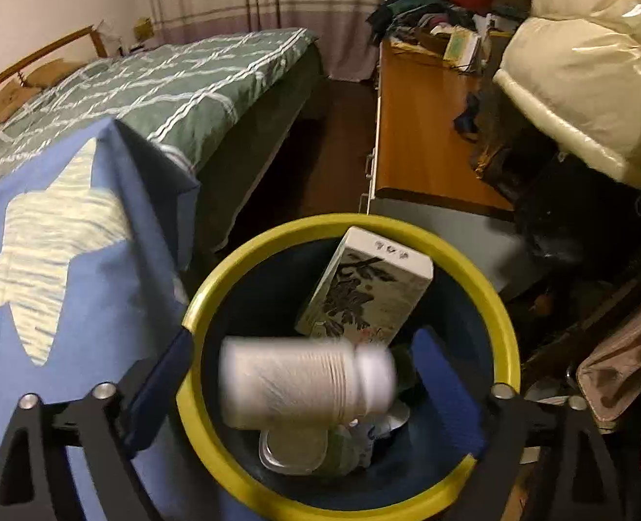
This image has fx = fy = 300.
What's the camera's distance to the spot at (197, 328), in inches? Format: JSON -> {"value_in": 7.0}
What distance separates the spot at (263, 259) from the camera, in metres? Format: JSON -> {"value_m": 0.223}
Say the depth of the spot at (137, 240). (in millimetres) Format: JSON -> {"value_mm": 217}
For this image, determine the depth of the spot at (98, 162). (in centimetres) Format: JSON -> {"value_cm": 21.0}
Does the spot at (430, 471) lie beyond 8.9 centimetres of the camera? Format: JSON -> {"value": true}
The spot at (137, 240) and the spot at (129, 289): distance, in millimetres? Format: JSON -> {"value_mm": 73}
